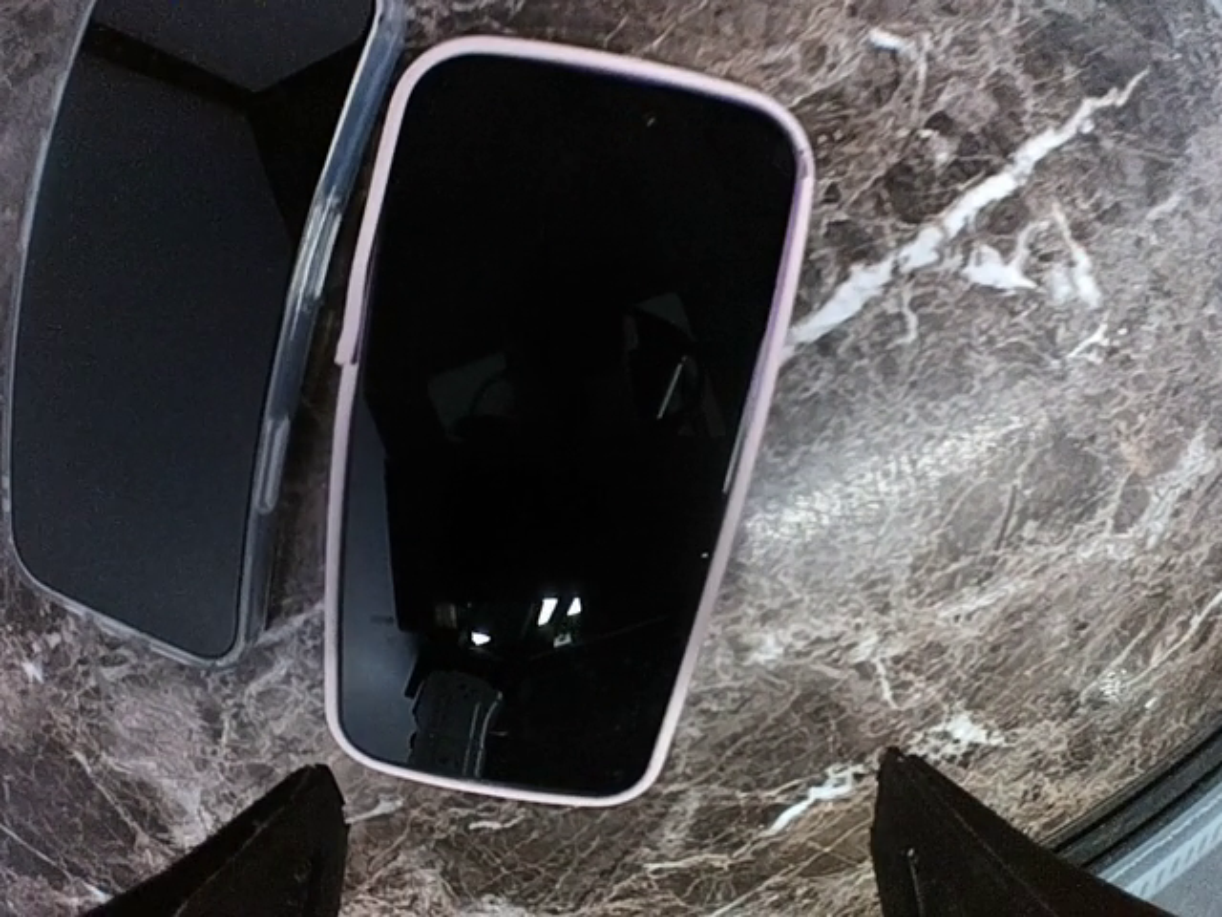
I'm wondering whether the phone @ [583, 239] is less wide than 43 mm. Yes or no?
No
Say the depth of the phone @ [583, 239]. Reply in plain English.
About 106 mm from the camera.
